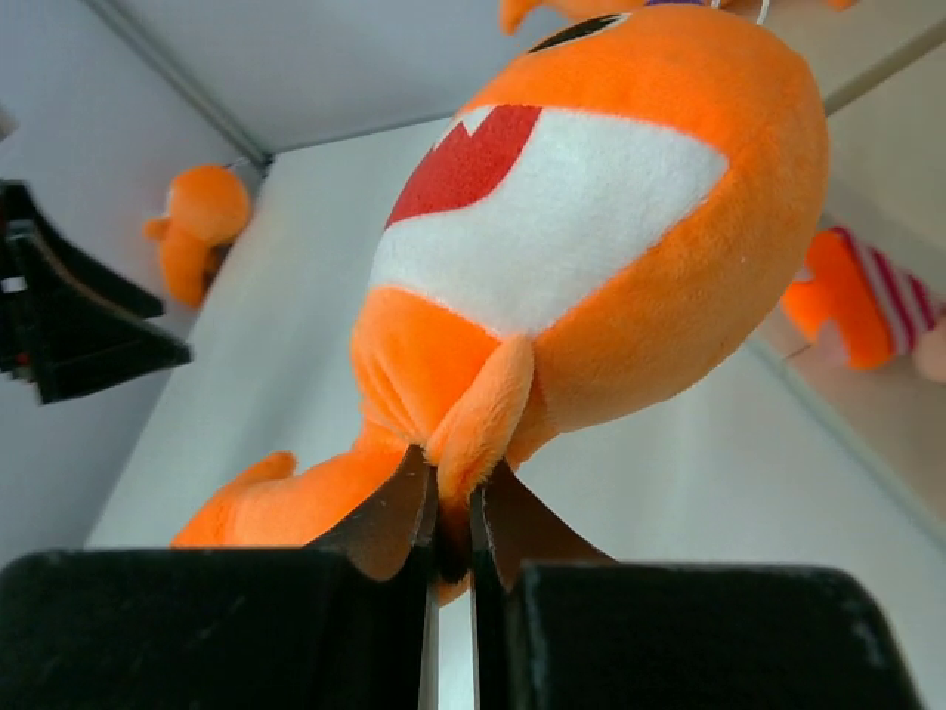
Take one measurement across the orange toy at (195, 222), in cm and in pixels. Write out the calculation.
Real size ≈ 17.5 cm
Edges: (164, 278), (226, 170)
Apparent size = √((226 − 164)² + (278 − 170)²) = 125 px
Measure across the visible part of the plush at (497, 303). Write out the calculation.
Real size ≈ 7.4 cm
Edges: (384, 231), (651, 403)
Apparent size = √((651 − 384)² + (403 − 231)²) = 318 px
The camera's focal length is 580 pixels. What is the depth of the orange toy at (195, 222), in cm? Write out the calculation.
Depth = focal length × real size / apparent size = 580 × 17.5 / 125 = 81.2 cm
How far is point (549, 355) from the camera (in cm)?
11.8
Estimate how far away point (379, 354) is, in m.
0.130
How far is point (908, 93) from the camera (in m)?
0.209
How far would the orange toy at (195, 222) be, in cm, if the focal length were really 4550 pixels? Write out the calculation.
Depth = focal length × real size / apparent size = 4550 × 17.5 / 125 = 637.0 cm
